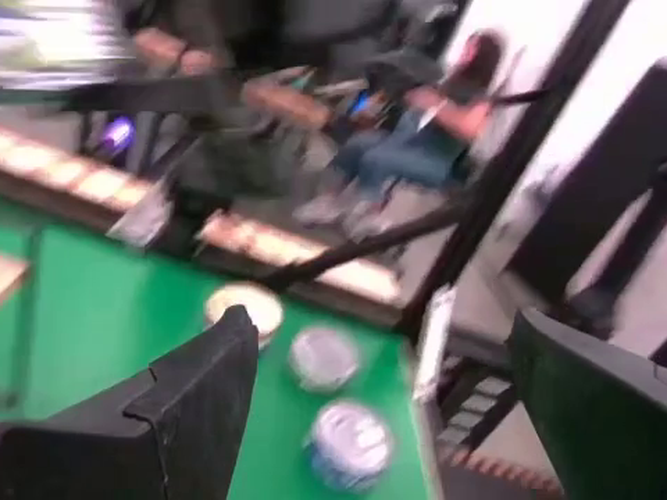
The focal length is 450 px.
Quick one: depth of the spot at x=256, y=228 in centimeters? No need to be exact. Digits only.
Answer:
79
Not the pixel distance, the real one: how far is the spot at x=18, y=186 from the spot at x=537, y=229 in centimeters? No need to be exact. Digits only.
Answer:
344
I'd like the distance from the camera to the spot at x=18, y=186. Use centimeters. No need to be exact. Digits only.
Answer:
60
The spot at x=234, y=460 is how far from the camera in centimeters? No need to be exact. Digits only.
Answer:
9
